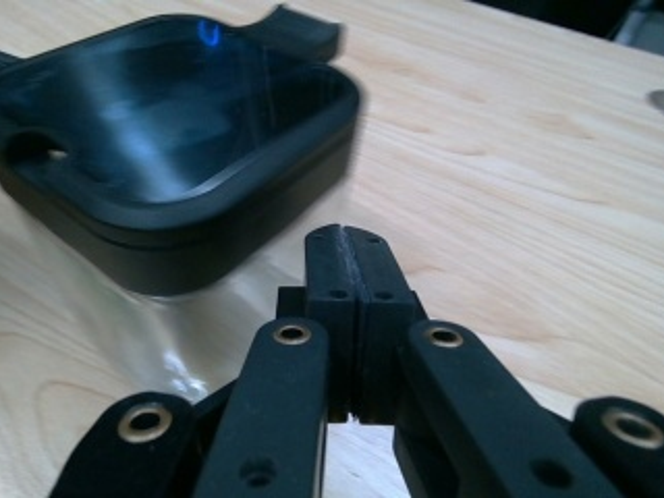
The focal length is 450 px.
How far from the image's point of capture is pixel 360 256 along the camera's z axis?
0.097 m

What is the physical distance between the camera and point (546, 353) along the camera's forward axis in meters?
0.168

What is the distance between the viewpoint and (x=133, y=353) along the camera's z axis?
0.148 metres

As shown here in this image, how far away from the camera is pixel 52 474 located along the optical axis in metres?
0.120

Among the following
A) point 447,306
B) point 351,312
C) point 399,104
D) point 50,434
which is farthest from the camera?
point 399,104

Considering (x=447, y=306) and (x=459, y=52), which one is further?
(x=459, y=52)

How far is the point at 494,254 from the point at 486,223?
0.066ft

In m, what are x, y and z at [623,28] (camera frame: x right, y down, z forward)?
(0.812, -0.618, 1.304)

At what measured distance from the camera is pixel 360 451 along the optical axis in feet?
0.445

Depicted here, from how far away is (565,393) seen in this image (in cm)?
15.8

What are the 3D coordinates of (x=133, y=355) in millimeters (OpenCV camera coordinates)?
(-67, 36, 147)

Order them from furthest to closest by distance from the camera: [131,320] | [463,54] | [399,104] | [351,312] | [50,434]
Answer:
1. [463,54]
2. [399,104]
3. [131,320]
4. [50,434]
5. [351,312]

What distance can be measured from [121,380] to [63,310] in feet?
0.126

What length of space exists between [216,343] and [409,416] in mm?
96

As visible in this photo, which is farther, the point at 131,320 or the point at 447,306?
the point at 447,306

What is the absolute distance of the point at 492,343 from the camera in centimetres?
16.8

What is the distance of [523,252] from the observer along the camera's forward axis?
0.666ft

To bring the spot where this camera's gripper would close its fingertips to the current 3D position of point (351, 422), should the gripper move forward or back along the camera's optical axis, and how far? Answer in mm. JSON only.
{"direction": "forward", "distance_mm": 28}

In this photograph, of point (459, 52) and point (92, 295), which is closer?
point (92, 295)

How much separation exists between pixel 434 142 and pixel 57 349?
20.9cm

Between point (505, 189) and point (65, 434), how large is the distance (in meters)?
0.214

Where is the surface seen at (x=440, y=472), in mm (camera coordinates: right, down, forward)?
(15, 31, 64)

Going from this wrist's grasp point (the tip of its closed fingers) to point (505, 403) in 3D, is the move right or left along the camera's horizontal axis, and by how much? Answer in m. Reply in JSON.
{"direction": "right", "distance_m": 0.020}

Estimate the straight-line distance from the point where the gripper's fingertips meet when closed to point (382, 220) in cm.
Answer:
9.9

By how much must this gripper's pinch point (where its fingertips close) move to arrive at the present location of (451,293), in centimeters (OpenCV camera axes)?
(4.5, 1.1, 6.9)

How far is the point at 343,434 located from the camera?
13.8 cm

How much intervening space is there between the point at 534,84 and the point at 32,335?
0.331 m
